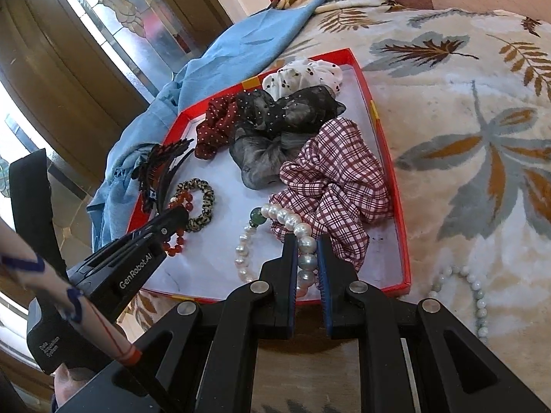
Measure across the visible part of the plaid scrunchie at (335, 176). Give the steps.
Real size ~ 6.5 cm
Edges: (300, 152), (381, 218)
Apparent size = sqrt((381 - 300)**2 + (218 - 152)**2) = 104 px
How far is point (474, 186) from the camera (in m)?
0.132
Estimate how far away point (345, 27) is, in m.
0.379
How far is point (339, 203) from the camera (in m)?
0.129
